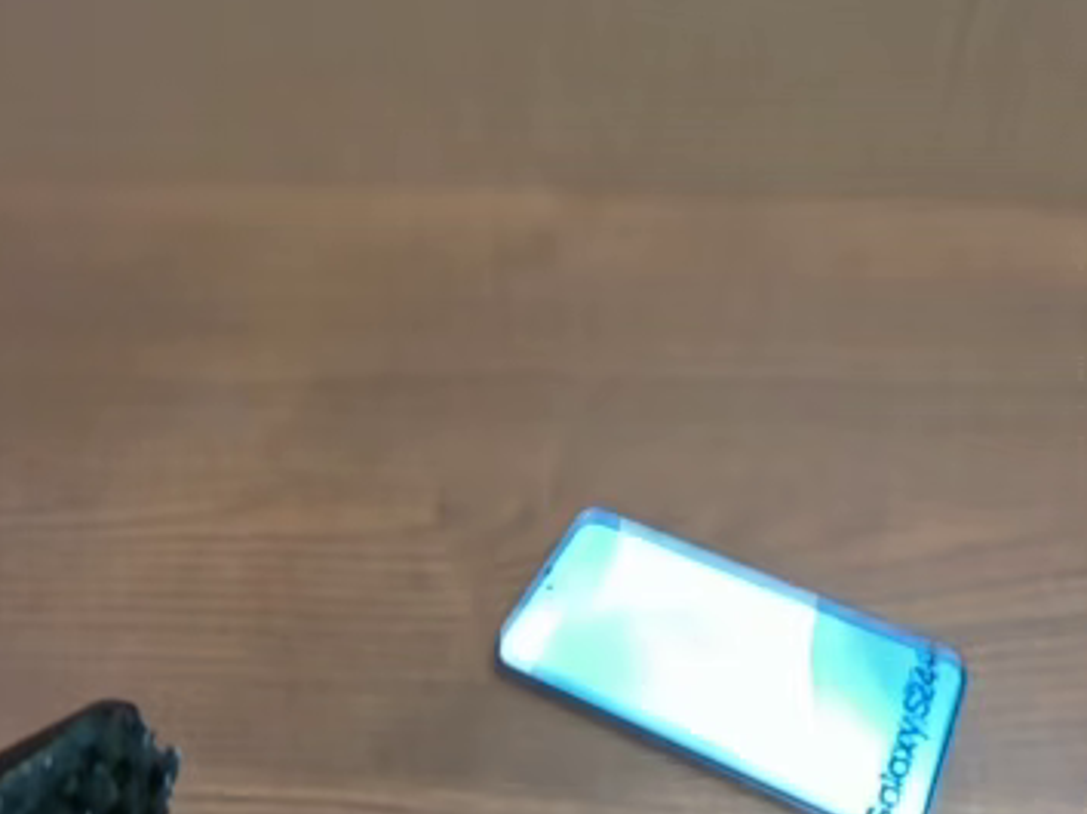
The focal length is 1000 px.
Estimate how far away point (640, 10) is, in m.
0.534
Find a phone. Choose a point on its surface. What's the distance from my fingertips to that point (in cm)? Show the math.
Where the fingertips would meet: at (634, 757), depth ≈ 9.5 cm
Phone: at (753, 674), depth ≈ 35.1 cm
Forward = object depth - fingertip depth = 35.1 - 9.5 = 25.6 cm
Right of the fingertips ≈ 3.9 cm
Down from the fingertips ≈ 6.1 cm
Straight-line distance = √(forward² + right² + down²) = √(25.6² + 3.9² + 6.1²) = 26.6 cm
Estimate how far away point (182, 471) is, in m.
0.435
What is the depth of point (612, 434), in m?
0.451
